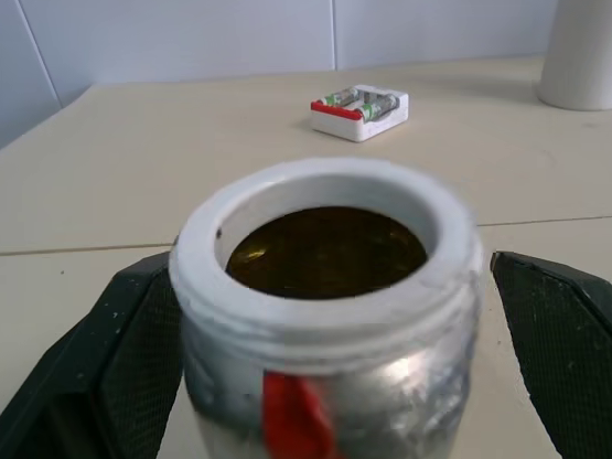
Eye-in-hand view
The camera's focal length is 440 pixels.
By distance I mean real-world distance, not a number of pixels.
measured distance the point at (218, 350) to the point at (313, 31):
57.9 cm.
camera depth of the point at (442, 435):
7.4 cm.
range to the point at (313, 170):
7.7 cm.
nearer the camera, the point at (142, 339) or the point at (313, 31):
The point at (142, 339).
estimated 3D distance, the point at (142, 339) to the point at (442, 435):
5.3 cm.
